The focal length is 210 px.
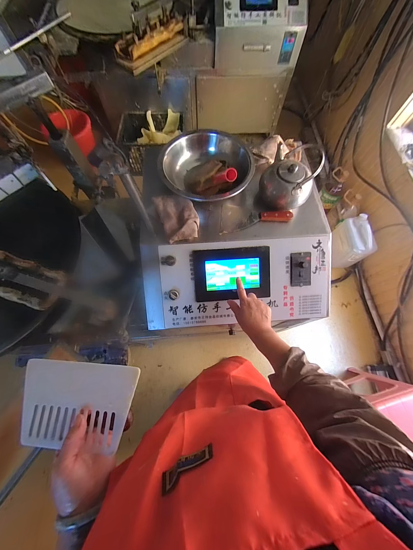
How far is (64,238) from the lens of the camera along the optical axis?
835 mm

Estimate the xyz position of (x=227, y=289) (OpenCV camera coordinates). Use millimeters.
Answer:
(60, 41, 593)

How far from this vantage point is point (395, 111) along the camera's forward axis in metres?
1.215

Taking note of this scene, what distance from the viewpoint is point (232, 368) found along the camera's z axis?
572 mm

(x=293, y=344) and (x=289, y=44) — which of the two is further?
(x=289, y=44)

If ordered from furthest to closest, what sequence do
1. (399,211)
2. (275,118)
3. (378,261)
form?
(275,118) → (378,261) → (399,211)

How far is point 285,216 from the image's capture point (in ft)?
1.948

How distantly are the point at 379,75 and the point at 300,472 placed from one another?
2056 mm

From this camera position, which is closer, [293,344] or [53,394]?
[53,394]

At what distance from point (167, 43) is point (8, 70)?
87.4 cm

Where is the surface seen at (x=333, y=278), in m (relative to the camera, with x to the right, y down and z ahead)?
(0.859, 0.022, 1.421)

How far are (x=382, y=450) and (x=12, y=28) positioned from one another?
2289 mm

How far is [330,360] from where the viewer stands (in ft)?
4.048

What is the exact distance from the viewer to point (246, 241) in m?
0.573

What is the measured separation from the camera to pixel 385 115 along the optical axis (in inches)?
50.06

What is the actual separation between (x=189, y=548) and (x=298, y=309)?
55.0 centimetres

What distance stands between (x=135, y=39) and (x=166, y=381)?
180.4 cm

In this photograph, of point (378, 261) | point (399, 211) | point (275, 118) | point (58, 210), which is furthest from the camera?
point (275, 118)

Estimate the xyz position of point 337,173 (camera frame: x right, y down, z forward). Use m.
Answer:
(0.873, -0.672, 1.399)

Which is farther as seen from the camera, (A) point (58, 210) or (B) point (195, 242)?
(A) point (58, 210)

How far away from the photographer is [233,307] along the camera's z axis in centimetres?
53.7

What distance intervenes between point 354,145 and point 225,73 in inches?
41.09

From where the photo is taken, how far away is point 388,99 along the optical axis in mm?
1250
